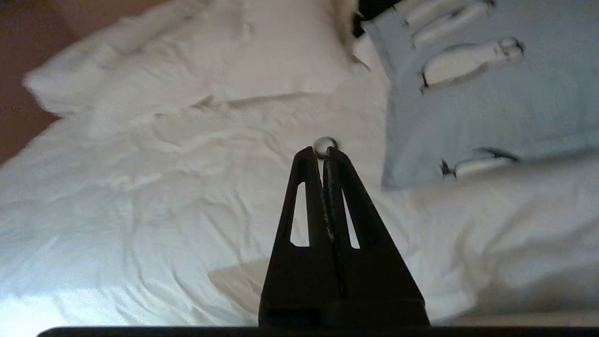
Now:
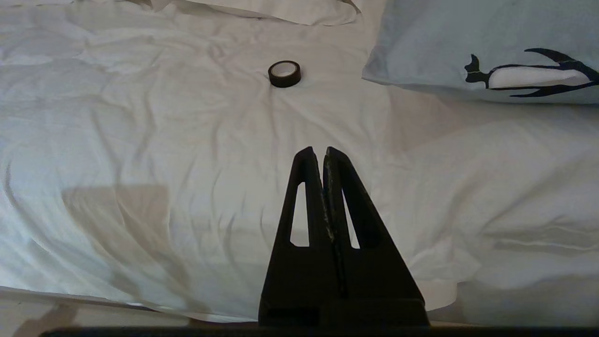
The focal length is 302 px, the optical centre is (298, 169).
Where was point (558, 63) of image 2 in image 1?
[493, 154]
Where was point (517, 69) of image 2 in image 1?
[469, 162]
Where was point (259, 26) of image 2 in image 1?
[294, 106]
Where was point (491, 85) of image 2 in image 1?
[458, 174]
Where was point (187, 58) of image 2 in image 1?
[252, 151]
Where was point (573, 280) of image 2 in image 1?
[558, 275]
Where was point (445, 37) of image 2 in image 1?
[423, 153]
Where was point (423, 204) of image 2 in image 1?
[441, 243]
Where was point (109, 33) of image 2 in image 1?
[190, 142]
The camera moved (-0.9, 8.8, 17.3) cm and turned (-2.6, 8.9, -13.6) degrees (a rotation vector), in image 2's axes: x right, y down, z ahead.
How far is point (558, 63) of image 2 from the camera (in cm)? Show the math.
Same point in image 1: (493, 154)
Lens distortion: small
Corrected for the turn = (493, 154) rotated by (2.6, -8.9, 13.6) degrees = (432, 179)
Disparity in x = 432 - 558 = -126 px
Pixels from centre = 432 - 298 = 134 px
Depth = (focal length · move right - pixels from centre · move ahead) / disparity = (302 · (-0.9) - 134 · 17.3) / (-126) = (-271.8 - 2318.2) / (-126) = -2590 / (-126) = 20.6 cm
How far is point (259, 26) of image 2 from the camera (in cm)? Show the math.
Same point in image 1: (294, 106)
Lens distortion: small
Corrected for the turn = (294, 106) rotated by (2.6, -8.9, 13.6) degrees = (264, 86)
Disparity in y = 86 - 26 = 60 px
Pixels from centre = 86 - 169 = -83 px
Depth = (focal length · move down - pixels from centre · move ahead) / disparity = (302 · 8.8 - (-83) · 17.3) / 60 = (2657.6 - (-1435.9)) / 60 = 4093.5 / 60 = 68.2 cm
